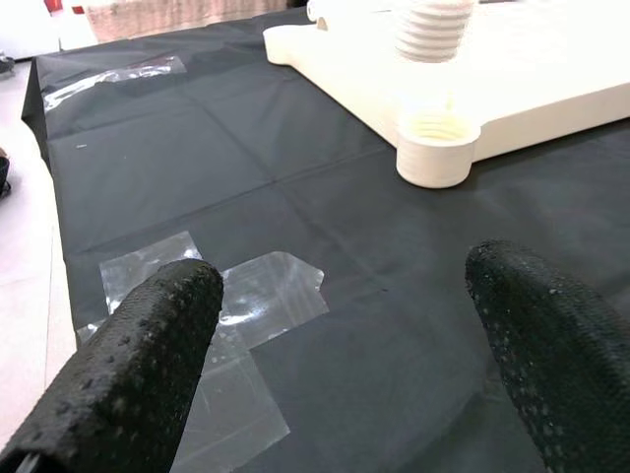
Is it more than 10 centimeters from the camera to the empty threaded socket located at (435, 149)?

yes

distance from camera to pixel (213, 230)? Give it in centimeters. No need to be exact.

26 centimeters.

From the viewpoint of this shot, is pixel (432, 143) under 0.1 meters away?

no

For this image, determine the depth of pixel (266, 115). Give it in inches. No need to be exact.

Roughly 15 inches.

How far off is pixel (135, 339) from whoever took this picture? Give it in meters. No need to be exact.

0.06 meters or so.

